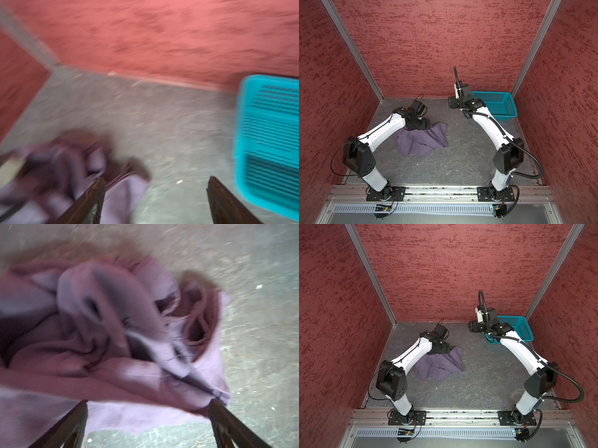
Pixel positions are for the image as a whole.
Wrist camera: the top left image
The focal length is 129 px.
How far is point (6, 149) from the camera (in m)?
0.470
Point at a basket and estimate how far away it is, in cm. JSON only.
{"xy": [291, 129], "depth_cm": 34.0}
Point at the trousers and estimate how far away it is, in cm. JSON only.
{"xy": [52, 179], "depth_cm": 32.7}
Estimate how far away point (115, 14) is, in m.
0.331
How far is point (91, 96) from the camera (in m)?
0.510
